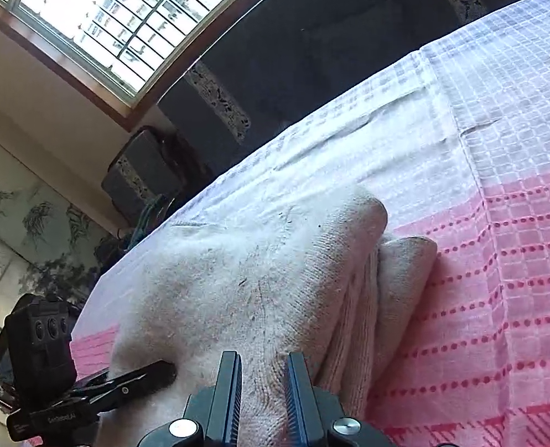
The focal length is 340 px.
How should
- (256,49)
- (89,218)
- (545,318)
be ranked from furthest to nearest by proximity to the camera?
(89,218), (256,49), (545,318)

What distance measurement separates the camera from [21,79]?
5.120 ft

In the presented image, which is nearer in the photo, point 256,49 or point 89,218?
point 256,49

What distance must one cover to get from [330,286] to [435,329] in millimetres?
64

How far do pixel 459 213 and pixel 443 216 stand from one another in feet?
0.038

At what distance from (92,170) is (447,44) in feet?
7.188

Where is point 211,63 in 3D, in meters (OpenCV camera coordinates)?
(-0.244, -0.654, 1.261)

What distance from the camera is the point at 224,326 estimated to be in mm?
194

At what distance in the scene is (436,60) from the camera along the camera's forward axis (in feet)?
1.144

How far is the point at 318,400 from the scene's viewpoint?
3.79 inches

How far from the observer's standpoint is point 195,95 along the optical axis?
1.371 m

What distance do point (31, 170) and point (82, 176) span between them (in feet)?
1.249

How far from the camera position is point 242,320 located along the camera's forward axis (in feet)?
0.607

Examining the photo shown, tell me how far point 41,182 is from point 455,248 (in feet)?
7.909

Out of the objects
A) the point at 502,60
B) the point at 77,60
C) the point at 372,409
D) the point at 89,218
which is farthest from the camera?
the point at 89,218

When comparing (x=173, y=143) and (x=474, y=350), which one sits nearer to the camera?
(x=474, y=350)

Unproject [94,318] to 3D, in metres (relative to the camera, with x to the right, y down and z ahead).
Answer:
(-0.412, 0.206, 0.677)

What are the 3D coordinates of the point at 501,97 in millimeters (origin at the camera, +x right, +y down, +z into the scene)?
(191, -115, 231)

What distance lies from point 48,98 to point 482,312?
2267 millimetres

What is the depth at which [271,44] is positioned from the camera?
44.18 inches

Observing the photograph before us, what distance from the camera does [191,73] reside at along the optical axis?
131.7cm

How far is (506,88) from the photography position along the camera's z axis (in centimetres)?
23.2
